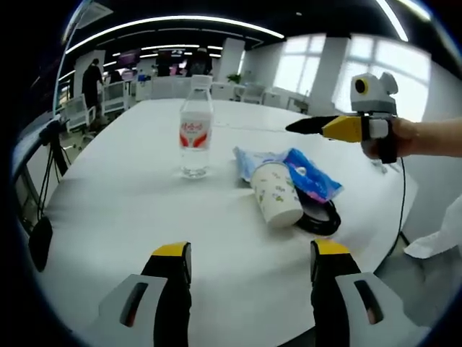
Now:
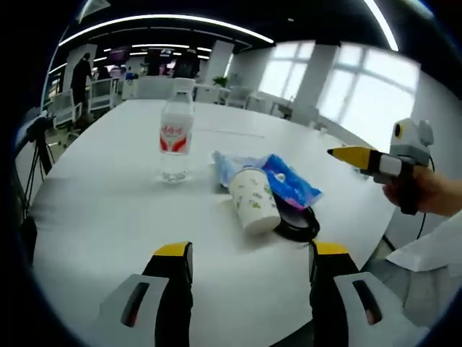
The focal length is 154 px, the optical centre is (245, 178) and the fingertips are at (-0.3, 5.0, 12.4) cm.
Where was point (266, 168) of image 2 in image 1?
[287, 161]
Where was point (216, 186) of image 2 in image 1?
[238, 181]
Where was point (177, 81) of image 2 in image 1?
[194, 78]
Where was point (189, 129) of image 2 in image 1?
[209, 125]
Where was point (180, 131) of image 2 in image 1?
[200, 127]
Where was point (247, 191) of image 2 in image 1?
[269, 185]
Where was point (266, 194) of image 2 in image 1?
[289, 187]
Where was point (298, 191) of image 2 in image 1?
[319, 184]
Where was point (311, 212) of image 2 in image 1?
[332, 205]
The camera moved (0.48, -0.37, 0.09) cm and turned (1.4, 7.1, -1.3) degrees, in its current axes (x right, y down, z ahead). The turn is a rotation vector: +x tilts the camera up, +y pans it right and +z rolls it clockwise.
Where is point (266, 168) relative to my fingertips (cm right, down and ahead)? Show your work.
Match in image 1: (287, 161)
Lens distortion: small
Corrected for the turn = (287, 161) rotated by (-1.4, -7.1, 1.3) degrees = (267, 166)
Parallax in y = 166 − 168 = -2 px, too small to triangulate
Estimated depth ≈ 31.9 cm
Right of the camera = (x − centre x) × depth ÷ focal length = (266 − 245) × 31.9 ÷ 154 = 4.3 cm
Down from the camera = (y − centre y) × depth ÷ focal length = (168 − 178) × 31.9 ÷ 154 = -2.1 cm
From the fingertips = (right, down, depth) − fingertips = (4.3, -2.1, 31.9) − (-0.3, 5.0, 12.4) = (4.6, -7.1, 19.5) cm
Would closing now pinch that exact spot? no
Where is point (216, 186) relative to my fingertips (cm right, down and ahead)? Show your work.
Match in image 1: (238, 181)
Lens distortion: small
Corrected for the turn = (238, 181) rotated by (-1.4, -7.1, 1.3) degrees = (219, 184)
Parallax in x = 219 − 216 = 3 px, too small to triangulate
Estimated depth ≈ 28.5 cm
Right of the camera ≈ -5.6 cm
Down from the camera ≈ 1.7 cm
From the fingertips = (right, down, depth) − fingertips = (-5.6, 1.7, 28.5) − (-0.3, 5.0, 12.4) = (-5.3, -3.3, 16.1) cm
Would closing now pinch that exact spot? no
